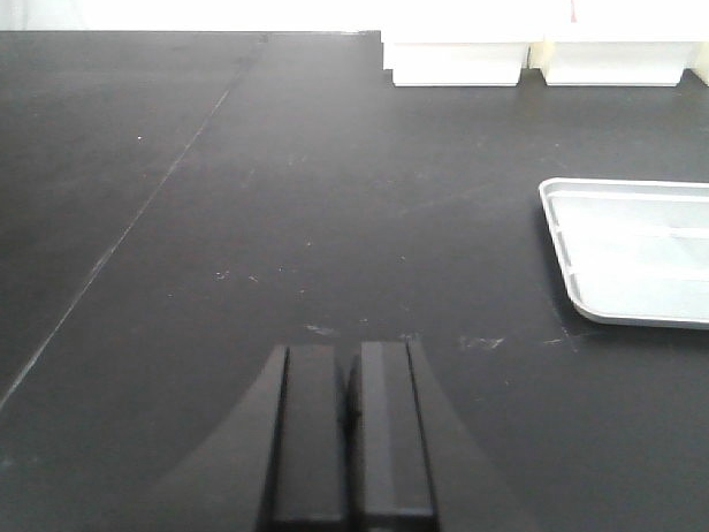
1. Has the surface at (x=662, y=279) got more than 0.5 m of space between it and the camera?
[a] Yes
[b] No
[b]
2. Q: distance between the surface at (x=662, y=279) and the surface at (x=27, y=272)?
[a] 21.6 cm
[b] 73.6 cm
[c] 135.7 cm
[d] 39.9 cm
[d]
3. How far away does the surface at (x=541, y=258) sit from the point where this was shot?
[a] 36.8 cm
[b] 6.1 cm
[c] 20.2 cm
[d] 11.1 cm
[a]
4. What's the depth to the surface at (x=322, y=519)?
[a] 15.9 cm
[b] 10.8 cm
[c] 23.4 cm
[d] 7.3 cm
[d]
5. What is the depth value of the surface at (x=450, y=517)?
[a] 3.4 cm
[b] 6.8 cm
[b]
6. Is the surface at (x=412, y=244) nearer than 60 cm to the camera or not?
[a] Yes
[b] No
[a]
